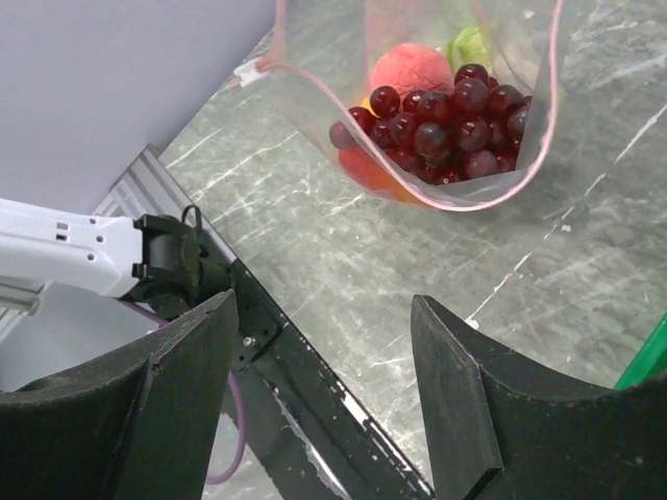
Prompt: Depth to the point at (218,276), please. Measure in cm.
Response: 51.4

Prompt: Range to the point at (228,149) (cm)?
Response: 63.2

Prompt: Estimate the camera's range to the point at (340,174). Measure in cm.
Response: 53.9

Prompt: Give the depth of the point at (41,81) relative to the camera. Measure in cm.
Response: 56.0

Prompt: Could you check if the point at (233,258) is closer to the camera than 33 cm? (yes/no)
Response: no

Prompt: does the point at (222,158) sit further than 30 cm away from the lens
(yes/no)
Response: yes

